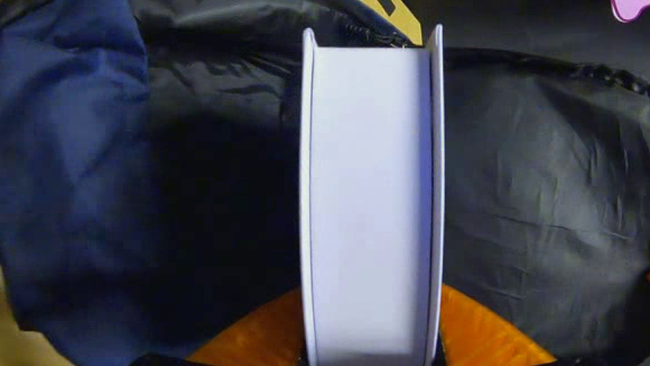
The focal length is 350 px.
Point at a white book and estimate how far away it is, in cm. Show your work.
Pixel: (372, 177)
Opposite edges: (300, 246), (443, 246)
Span in pixels = 443 - 300 = 143 px
True span: about 4.1 cm
Distance from the camera = focal length * true span / span in pixels = 350 * 4.1 / 143 = 10.0 cm
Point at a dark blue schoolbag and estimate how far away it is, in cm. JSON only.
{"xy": [71, 144], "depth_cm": 12.5}
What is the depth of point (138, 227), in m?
0.15
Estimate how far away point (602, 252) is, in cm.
16.4
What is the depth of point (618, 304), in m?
0.16
